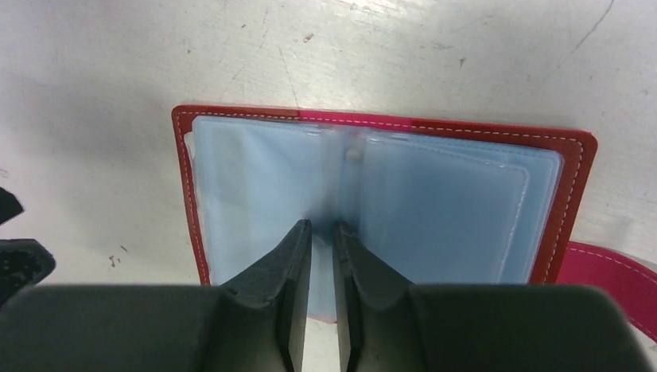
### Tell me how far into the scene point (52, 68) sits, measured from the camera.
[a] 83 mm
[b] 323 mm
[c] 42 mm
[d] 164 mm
d

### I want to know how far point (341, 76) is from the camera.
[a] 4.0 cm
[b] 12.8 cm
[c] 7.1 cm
b

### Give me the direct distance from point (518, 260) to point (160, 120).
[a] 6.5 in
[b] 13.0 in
a

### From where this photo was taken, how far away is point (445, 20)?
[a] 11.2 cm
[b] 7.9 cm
a

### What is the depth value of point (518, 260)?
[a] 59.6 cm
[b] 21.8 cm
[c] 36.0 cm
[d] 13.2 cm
d

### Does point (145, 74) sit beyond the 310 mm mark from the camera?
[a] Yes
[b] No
b

